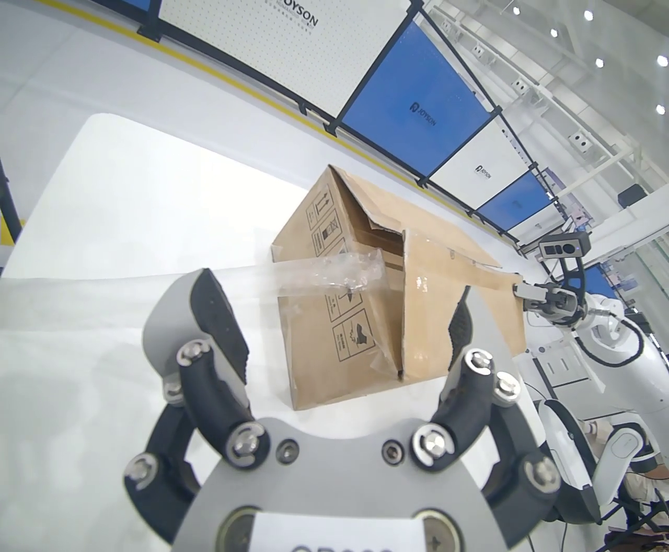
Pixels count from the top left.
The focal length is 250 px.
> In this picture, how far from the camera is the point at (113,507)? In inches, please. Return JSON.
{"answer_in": 6.6}
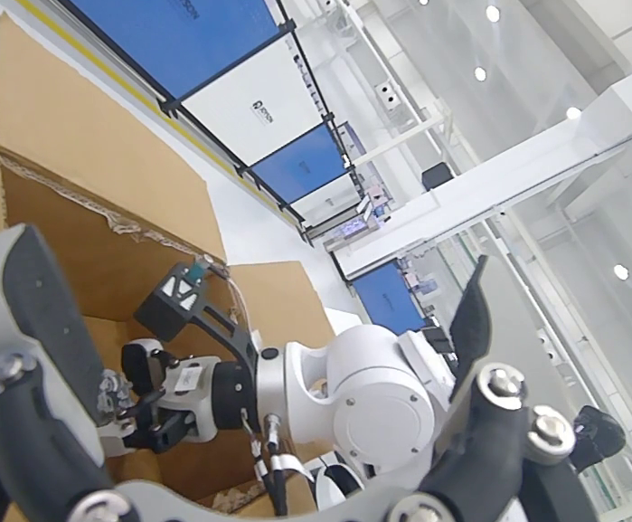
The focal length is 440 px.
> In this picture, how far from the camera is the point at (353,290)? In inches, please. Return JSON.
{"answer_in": 267.3}
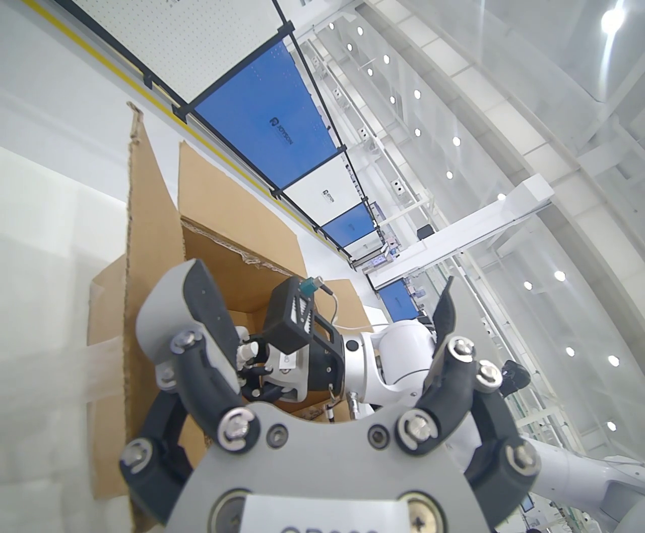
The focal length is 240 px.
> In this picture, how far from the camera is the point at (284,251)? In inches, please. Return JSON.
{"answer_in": 18.3}
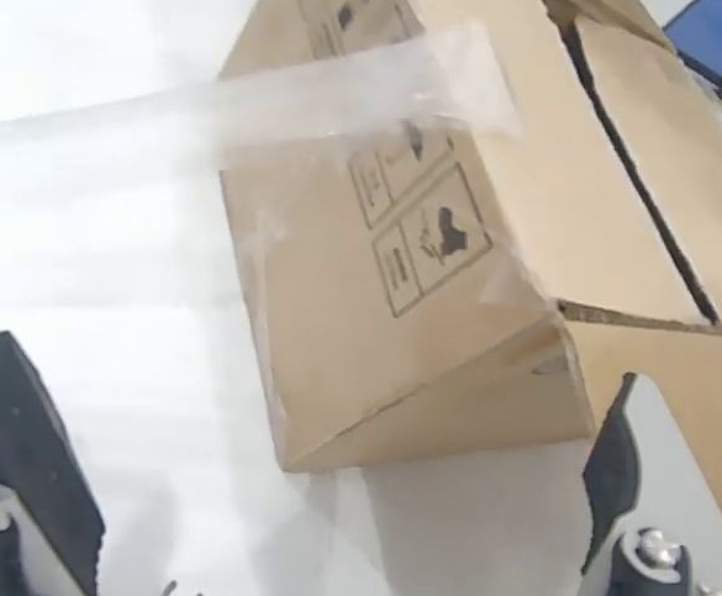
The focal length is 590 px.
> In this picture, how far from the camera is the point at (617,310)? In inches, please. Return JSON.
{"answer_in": 7.7}
